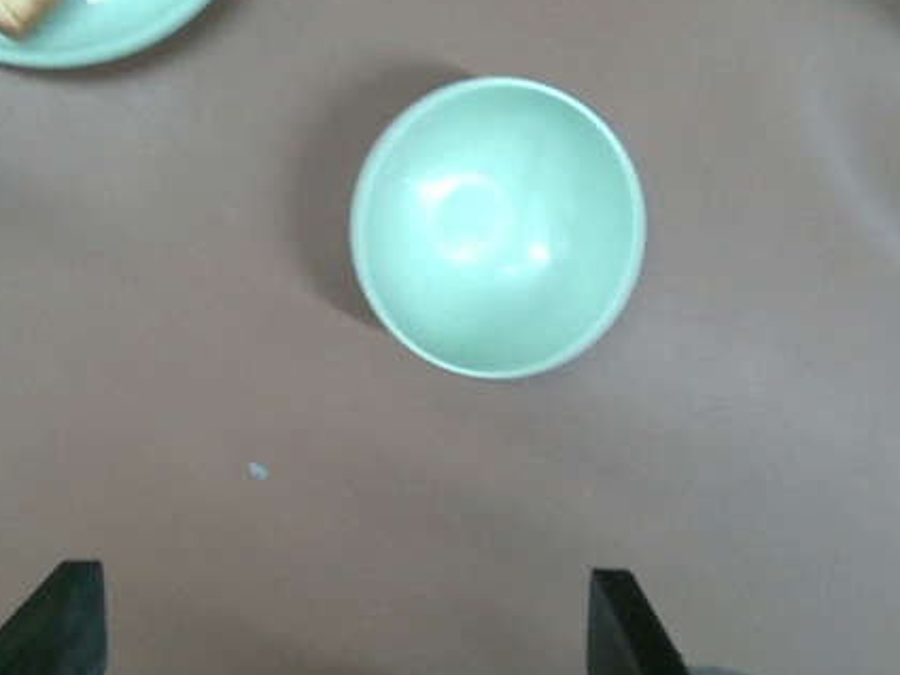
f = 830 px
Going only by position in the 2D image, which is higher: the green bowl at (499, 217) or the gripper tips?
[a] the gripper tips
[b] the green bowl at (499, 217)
[b]
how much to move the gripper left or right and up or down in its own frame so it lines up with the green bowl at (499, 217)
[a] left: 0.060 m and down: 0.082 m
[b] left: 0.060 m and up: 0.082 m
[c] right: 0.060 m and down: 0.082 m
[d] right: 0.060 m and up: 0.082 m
[d]
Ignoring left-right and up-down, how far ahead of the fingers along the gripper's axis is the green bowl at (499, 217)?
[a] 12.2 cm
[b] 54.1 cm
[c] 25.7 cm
[c]
